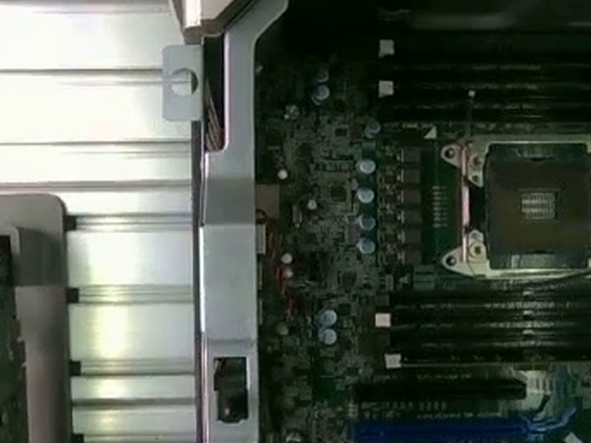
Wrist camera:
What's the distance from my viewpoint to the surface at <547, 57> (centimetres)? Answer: Somewhere near 36.3 cm.
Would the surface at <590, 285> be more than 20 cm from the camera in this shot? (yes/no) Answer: yes
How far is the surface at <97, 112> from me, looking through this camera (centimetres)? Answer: The camera is 37.0 cm from the surface at <97, 112>.
